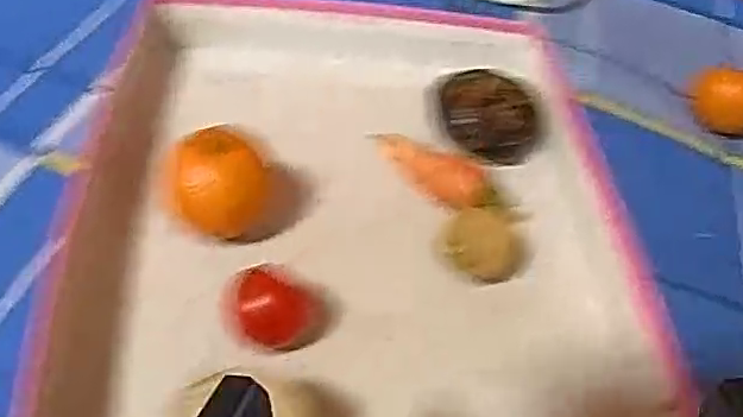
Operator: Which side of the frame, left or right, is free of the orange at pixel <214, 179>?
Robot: Right
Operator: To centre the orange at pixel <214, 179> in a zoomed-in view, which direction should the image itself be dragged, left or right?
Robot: Right
